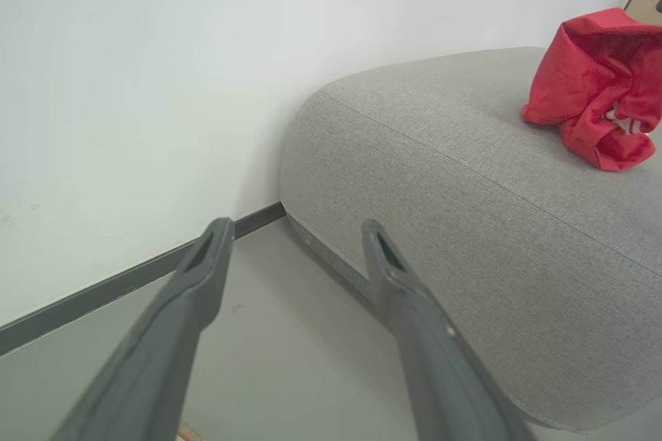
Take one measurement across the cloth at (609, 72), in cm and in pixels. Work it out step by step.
Actual size ≈ 14.5 cm
Endpoints: (579, 156), (629, 17)
Size in the image = √((629 − 579)² + (156 − 17)²) = 148 px
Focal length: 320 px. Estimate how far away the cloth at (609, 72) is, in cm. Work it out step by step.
Depth = focal length × actual size / size in the image = 320 × 14.5 / 148 = 31.4 cm
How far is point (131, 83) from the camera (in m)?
0.366
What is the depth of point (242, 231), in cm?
65.8
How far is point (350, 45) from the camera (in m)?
0.561
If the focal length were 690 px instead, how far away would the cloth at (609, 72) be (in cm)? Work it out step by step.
Depth = focal length × actual size / size in the image = 690 × 14.5 / 148 = 67.6 cm
